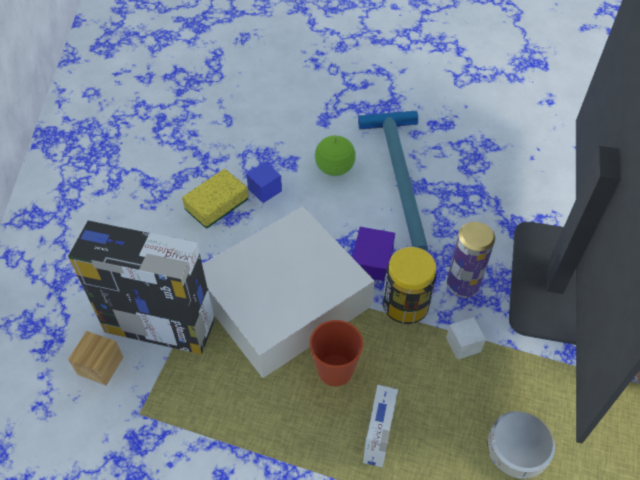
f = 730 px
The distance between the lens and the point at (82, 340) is 41.1 inches.
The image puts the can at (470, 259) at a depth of 41.7 inches.
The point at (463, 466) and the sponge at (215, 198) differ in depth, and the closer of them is the point at (463, 466).
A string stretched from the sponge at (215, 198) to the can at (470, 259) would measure 17.2 inches.
